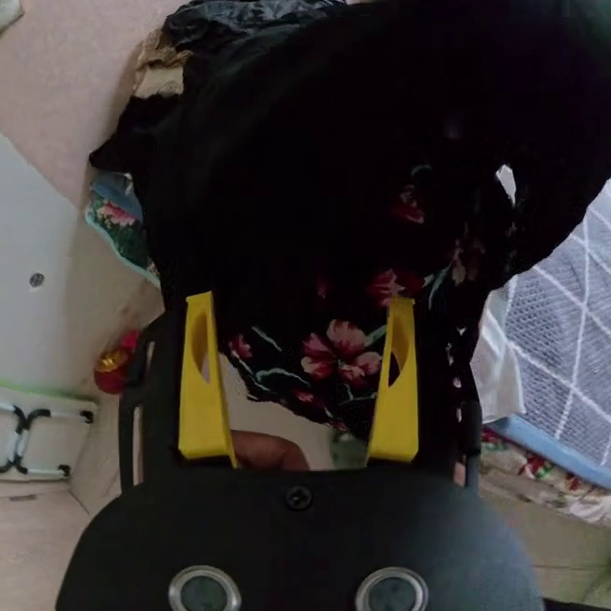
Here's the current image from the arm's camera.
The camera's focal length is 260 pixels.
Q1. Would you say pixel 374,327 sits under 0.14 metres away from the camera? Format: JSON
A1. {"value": false}

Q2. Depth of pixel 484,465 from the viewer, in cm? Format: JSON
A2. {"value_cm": 31.2}

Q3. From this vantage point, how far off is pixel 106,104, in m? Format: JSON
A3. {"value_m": 0.412}

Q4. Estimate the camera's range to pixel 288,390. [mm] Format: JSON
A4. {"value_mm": 343}

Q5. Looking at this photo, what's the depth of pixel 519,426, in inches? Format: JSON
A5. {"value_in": 11.5}

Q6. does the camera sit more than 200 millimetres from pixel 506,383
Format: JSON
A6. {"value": true}

